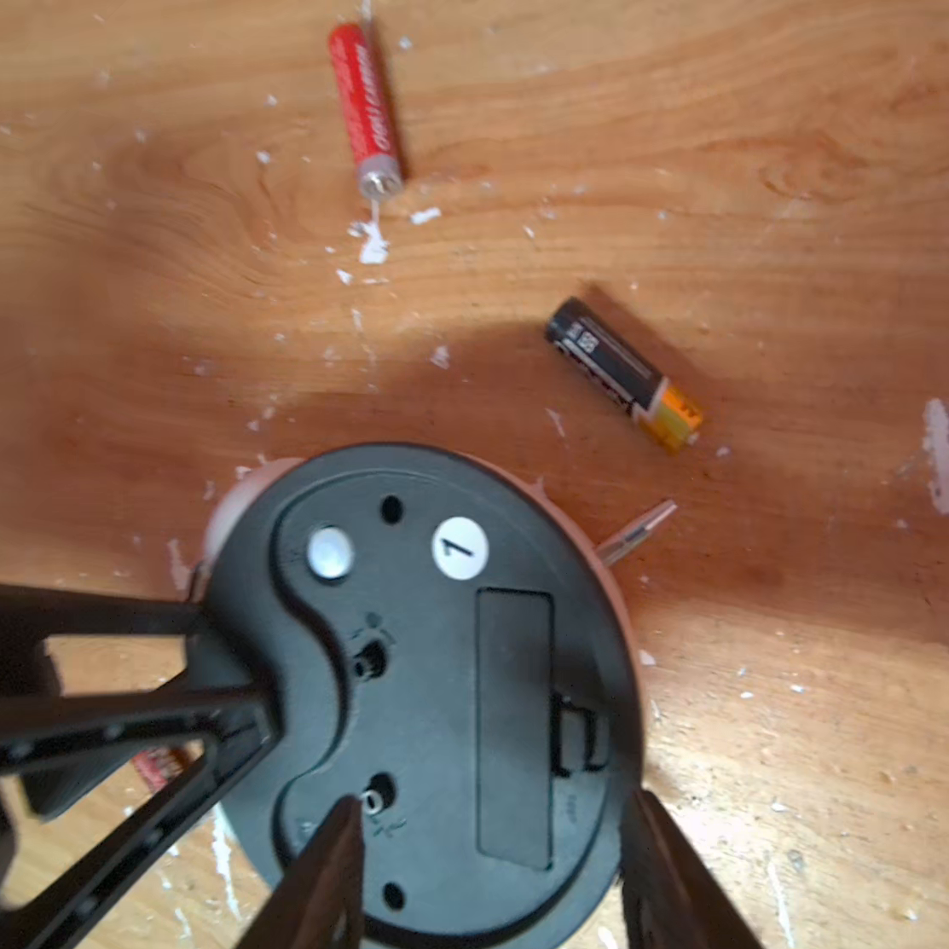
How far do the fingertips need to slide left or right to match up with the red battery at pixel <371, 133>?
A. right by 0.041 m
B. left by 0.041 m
B. left by 0.041 m
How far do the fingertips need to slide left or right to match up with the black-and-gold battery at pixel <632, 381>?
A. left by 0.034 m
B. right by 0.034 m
B. right by 0.034 m
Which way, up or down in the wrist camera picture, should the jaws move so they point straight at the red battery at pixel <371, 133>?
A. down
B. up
B. up
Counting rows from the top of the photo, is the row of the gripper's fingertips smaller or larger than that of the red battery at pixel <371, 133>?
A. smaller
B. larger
B. larger
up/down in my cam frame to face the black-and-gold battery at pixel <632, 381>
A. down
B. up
B. up
